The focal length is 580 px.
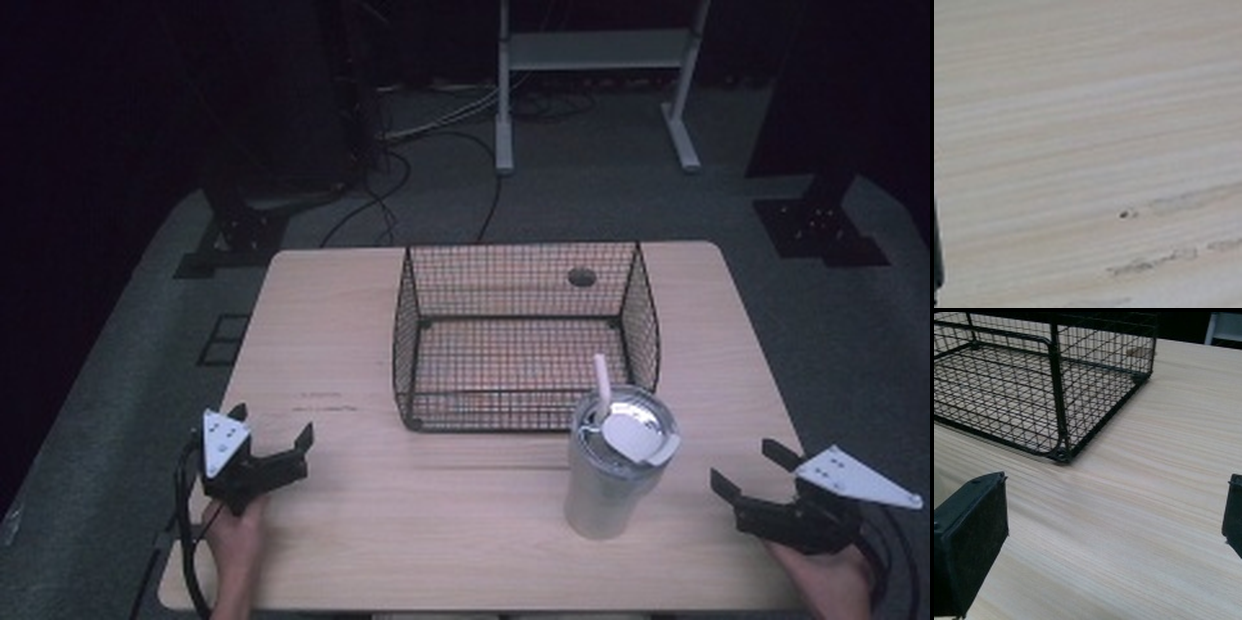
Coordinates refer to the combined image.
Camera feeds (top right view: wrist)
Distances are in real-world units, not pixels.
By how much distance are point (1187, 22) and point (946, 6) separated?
167 mm

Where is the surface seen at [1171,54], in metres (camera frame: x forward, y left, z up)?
(0.310, -0.046, 0.054)

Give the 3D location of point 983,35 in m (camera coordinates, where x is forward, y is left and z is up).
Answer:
(0.357, 0.062, 0.071)

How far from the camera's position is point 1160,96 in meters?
0.279

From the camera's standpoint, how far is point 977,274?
206 millimetres

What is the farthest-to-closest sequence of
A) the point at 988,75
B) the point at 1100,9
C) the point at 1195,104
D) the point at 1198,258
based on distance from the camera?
the point at 1100,9 → the point at 988,75 → the point at 1195,104 → the point at 1198,258

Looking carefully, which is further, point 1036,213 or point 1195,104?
point 1195,104

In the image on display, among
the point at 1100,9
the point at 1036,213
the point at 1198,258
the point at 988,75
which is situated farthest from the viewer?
the point at 1100,9

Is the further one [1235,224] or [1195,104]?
[1195,104]

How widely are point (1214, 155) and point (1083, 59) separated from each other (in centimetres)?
11.0

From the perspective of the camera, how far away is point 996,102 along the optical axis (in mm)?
295

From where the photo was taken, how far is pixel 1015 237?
0.713 ft

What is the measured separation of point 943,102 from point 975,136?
4.0cm

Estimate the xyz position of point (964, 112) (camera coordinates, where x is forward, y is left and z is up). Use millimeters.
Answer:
(291, 59, 20)

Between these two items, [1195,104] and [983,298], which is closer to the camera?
[983,298]

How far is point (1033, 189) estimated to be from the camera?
238mm

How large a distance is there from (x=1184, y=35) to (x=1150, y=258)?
16.7cm

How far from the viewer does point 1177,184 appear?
0.745 feet

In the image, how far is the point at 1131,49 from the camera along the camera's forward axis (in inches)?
12.57

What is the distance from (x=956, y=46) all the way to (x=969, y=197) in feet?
0.461

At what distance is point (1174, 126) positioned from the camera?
257 millimetres

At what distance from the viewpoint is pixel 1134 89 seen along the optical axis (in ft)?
0.944

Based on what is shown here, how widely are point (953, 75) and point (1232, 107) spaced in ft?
0.499
